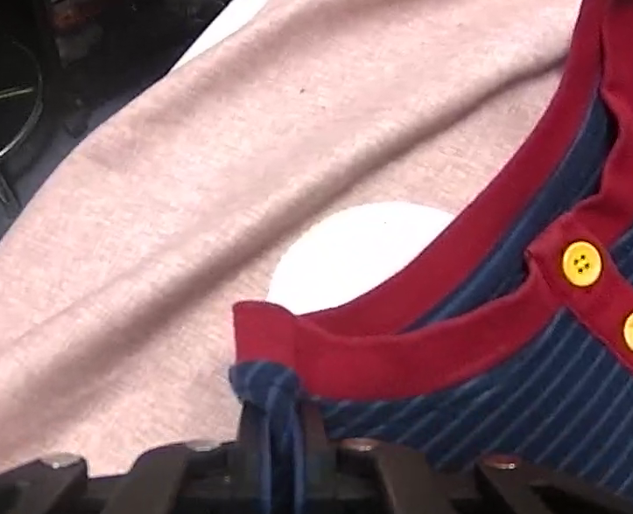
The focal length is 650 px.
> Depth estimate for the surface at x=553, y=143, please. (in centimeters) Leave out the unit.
18.9
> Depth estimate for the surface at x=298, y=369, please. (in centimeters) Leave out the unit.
15.9
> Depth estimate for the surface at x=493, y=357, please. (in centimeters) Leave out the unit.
16.8
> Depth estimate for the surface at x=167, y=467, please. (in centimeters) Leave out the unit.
9.3
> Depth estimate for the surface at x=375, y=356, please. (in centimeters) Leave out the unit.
16.3
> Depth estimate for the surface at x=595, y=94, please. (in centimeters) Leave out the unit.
18.9
